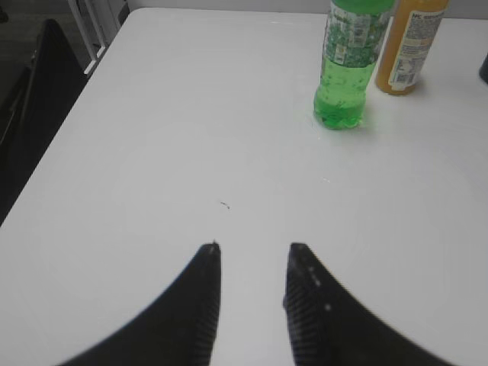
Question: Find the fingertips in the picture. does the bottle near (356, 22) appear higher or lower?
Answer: Higher

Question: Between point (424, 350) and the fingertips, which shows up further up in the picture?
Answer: The fingertips

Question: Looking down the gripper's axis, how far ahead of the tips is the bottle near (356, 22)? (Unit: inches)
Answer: Approximately 11 inches

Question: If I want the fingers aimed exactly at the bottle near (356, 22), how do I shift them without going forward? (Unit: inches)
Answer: Right 4 inches, then up 3 inches

